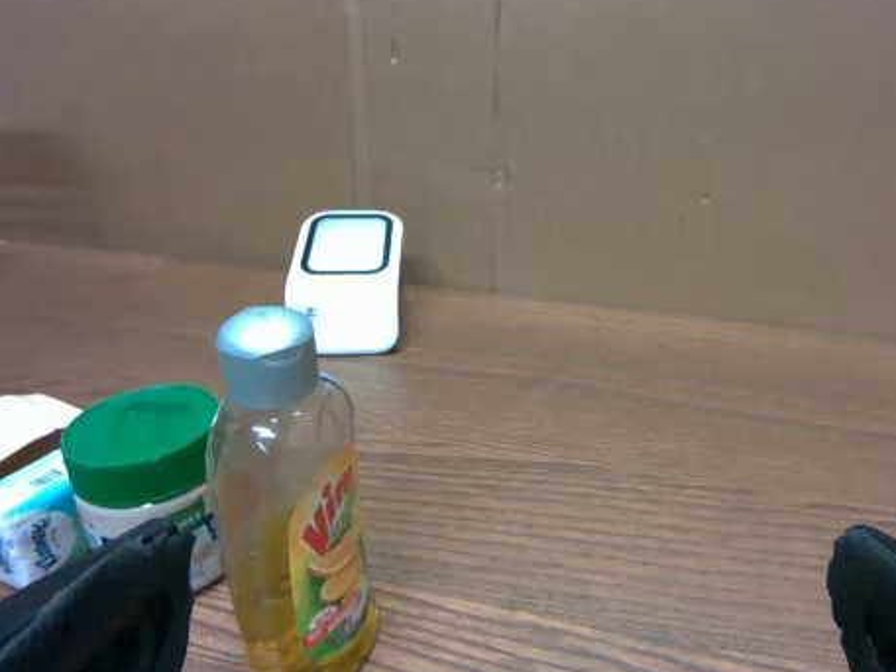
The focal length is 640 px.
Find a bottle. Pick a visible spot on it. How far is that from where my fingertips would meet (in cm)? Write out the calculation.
Where the fingertips would meet: pixel (525, 555), depth ≈ 9.5 cm
Bottle: pixel (281, 435), depth ≈ 21.2 cm
Ahead = object depth − fingertip depth = 21.2 − 9.5 = 11.7 cm
Right of the fingertips ≈ -8.1 cm
Down from the fingertips ≈ 0.3 cm
Distance = √(ahead² + right² + down²) = √(11.7² + (-8.1)² + 0.3²) = 14.2 cm
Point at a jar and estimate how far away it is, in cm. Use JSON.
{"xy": [136, 439], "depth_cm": 27.9}
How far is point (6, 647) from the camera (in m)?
0.062
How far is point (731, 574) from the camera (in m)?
0.326
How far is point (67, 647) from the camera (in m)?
0.070
